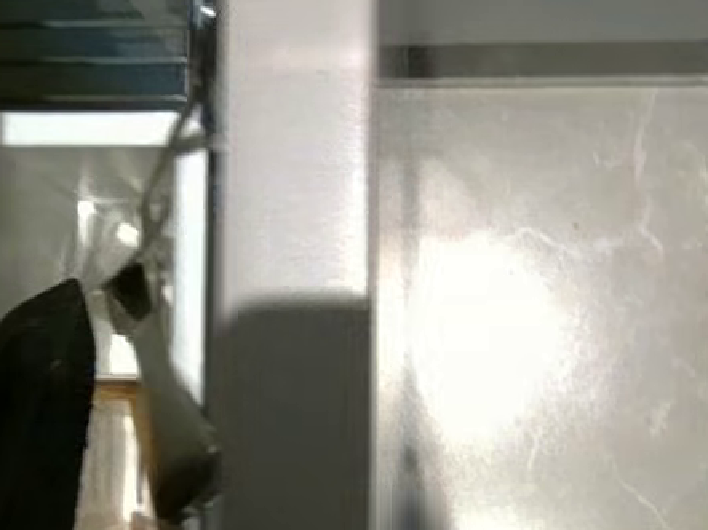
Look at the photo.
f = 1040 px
- Could you estimate how far the point at x=619, y=118 is from the camera? In cm, please. No need to be exact.
- 90 cm
- Depth of the point at x=550, y=383 from the viewer? In cm, please. No need to be exact.
- 88 cm
- How far away does the point at x=622, y=471 sit from the point where this was shot? In cm, please. No need to be exact.
- 87 cm
- Please give distance of the point at x=632, y=230 from the point at x=619, y=118. In cm, please. No need to be exact.
- 10 cm
- What's the depth of the point at x=443, y=253 in this frame? In cm, please. No need to be exact.
- 90 cm
